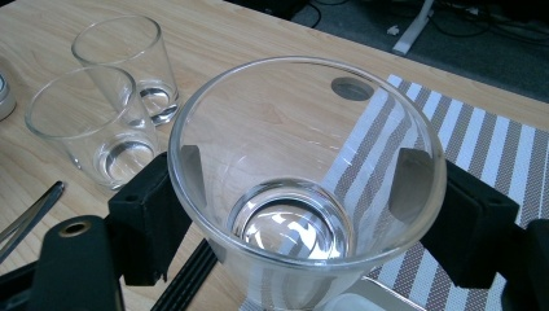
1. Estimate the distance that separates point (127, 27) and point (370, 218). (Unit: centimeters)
~28 cm.
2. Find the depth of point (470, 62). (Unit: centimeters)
~133 cm.
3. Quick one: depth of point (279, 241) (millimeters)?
~126 mm.
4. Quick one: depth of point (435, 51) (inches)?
~54 in.
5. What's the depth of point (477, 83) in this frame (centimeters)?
~32 cm.
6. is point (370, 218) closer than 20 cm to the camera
Yep.
